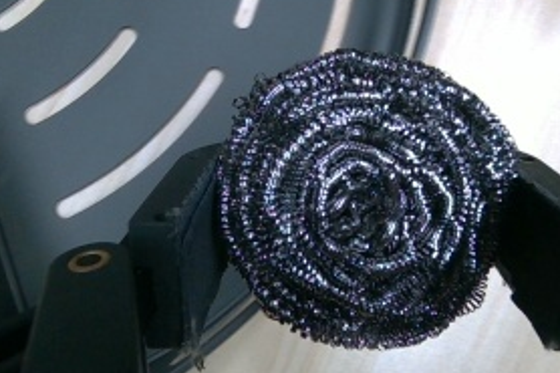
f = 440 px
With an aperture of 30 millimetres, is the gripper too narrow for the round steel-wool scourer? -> Yes
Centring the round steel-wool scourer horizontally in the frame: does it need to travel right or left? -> Left
